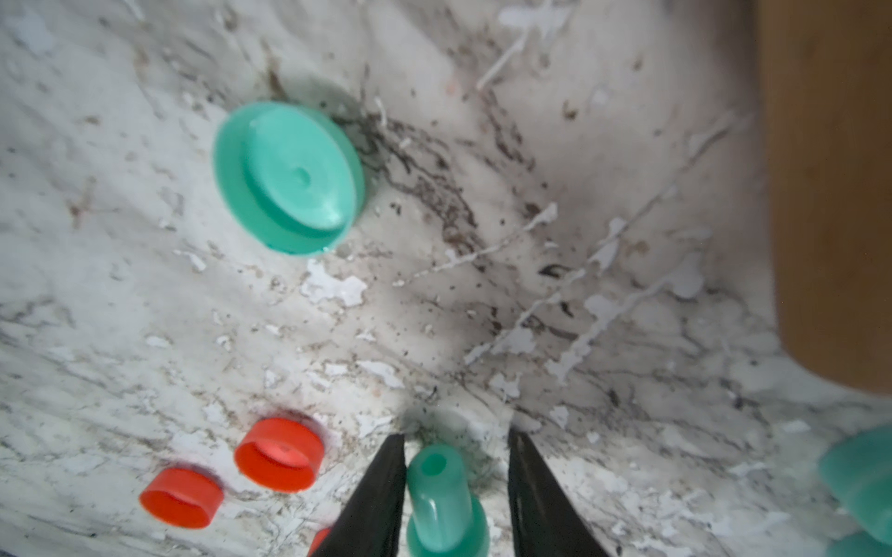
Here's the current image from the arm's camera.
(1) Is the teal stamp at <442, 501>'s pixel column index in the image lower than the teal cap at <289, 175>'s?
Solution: No
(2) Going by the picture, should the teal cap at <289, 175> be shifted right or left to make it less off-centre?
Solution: Right
